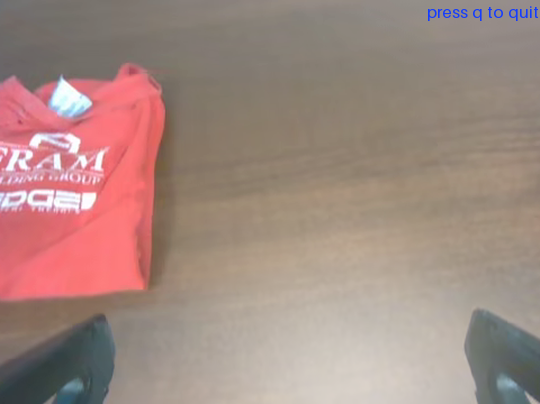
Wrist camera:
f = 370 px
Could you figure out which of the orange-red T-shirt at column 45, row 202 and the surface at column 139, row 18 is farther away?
surface at column 139, row 18

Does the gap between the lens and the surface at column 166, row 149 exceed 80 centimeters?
Nope.

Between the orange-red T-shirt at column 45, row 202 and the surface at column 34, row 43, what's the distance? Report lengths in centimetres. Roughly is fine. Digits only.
32

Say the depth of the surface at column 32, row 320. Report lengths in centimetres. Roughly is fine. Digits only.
29

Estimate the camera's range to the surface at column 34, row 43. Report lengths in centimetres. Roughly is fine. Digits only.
49

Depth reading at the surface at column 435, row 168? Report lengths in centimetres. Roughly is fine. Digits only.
32

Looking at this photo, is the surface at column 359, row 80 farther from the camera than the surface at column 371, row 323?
Yep.

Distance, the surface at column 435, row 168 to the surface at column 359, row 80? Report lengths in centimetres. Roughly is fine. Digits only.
14

